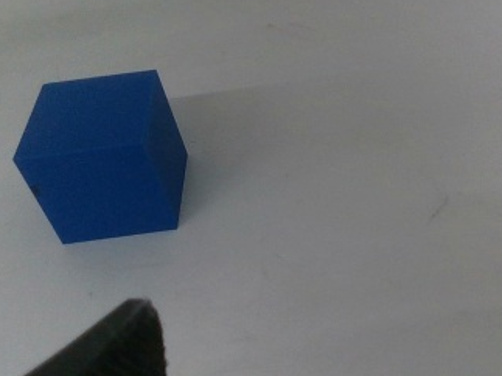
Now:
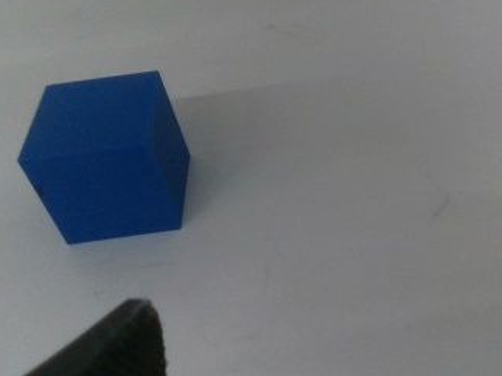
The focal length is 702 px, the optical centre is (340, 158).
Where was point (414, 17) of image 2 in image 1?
[413, 17]
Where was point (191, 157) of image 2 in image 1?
[189, 157]
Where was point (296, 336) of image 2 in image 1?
[293, 337]
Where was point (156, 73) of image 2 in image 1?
[154, 72]
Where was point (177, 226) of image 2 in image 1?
[174, 226]
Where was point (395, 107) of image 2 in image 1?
[394, 107]
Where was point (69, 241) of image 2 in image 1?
[64, 241]
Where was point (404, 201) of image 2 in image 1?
[403, 201]
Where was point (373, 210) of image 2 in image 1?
[372, 210]
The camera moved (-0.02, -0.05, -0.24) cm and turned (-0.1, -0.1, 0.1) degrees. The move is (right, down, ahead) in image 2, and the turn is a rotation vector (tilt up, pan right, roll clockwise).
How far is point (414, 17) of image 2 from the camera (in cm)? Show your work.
Match in image 1: (413, 17)
Lens distortion: small
With the camera's turn undone = (413, 17) rotated by (0.1, 0.1, -0.1) degrees = (414, 16)
Shift in y = 16 - 17 = -1 px, too small to triangulate
Depth by eye ~ 42.0 cm
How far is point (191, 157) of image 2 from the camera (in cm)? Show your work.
Match in image 1: (189, 157)
Lens distortion: small
With the camera's turn undone = (189, 157) rotated by (0.1, 0.1, -0.1) degrees = (190, 156)
Shift in x = 190 - 191 = -1 px, too small to triangulate
Depth by eye ~ 34.5 cm
